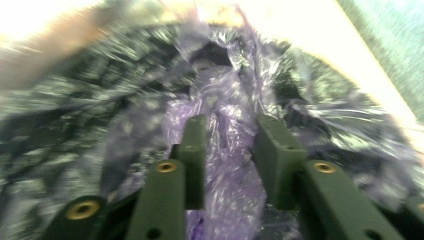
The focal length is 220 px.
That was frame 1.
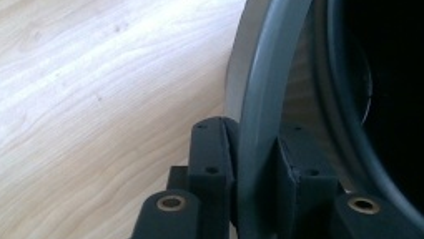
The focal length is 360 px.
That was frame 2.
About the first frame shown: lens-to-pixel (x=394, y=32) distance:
1173 mm
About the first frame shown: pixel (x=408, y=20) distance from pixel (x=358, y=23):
272 mm
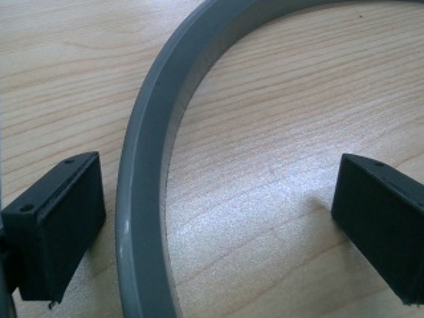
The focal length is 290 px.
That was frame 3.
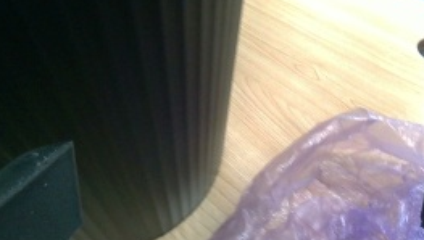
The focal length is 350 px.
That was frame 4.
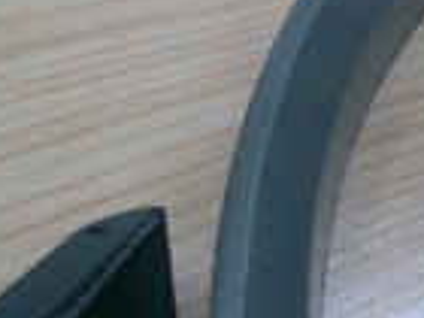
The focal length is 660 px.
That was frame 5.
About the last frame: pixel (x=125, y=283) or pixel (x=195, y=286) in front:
pixel (x=125, y=283)
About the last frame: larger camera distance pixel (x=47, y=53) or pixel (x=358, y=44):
pixel (x=47, y=53)
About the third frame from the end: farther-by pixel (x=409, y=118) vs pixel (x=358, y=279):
32 mm
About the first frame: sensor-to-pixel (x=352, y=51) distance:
430 mm
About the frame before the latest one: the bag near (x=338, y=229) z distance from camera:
250 mm
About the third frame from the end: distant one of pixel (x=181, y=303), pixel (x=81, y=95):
pixel (x=81, y=95)
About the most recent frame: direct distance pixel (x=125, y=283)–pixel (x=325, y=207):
26 mm
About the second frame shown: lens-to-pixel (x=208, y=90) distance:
424 mm
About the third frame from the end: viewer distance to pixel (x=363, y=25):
155 mm
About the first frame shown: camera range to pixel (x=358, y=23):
1189 mm
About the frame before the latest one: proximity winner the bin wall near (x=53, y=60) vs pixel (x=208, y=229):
the bin wall near (x=53, y=60)
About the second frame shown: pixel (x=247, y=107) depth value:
90 mm
